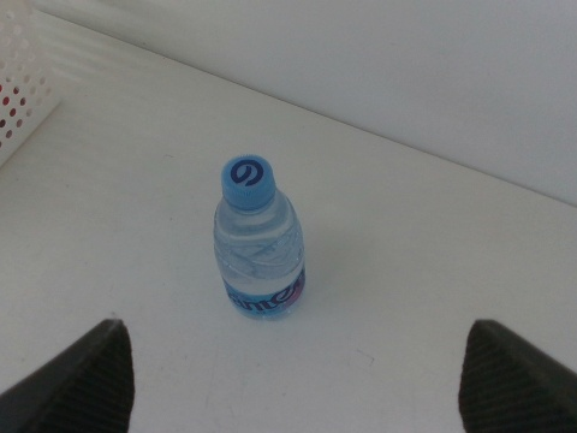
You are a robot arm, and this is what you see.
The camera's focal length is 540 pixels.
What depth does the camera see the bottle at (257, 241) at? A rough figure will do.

34 centimeters.

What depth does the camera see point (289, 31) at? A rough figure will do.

50 centimeters.

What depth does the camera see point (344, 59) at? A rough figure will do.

50 centimeters.

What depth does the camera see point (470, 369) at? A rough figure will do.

12 centimeters.

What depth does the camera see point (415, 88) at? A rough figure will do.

49 centimeters.

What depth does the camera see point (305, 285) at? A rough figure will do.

46 centimeters.

